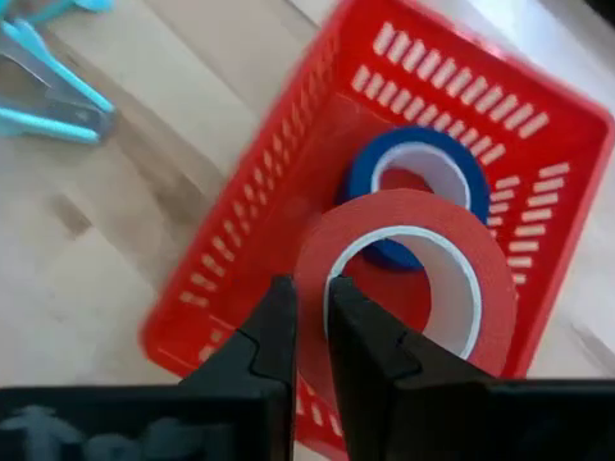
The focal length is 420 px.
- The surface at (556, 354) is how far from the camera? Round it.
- 0.20 m.
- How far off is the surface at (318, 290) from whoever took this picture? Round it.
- 0.11 m.
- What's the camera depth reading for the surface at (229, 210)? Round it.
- 0.13 m.
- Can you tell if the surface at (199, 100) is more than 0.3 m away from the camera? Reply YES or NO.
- NO.
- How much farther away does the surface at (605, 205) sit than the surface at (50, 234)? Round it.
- 0.05 m.
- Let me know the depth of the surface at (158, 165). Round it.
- 0.18 m.
